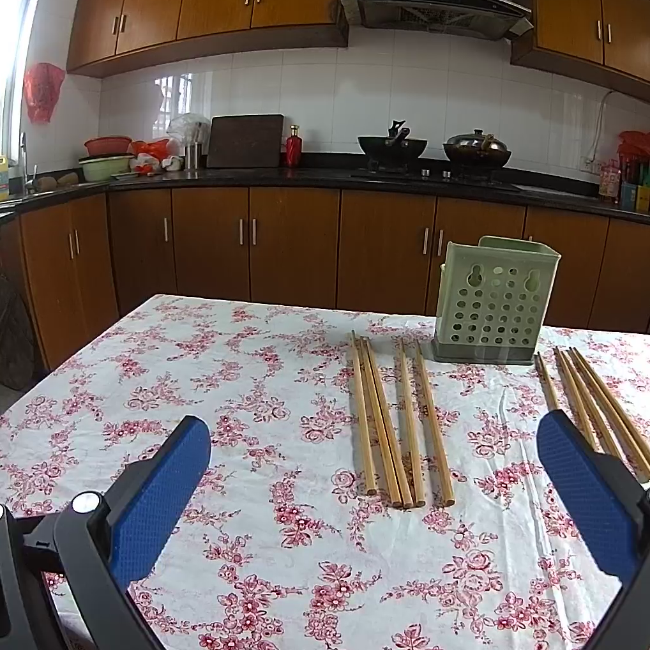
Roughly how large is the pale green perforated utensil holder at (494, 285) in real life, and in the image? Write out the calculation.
Physical size ≈ 15.3 cm
Opposite edges: (489, 362), (503, 237)
Apparent size = √((503 − 489)² + (362 − 237)²) = 126 px
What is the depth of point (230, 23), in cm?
139.5
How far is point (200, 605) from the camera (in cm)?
15.8
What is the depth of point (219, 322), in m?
0.508
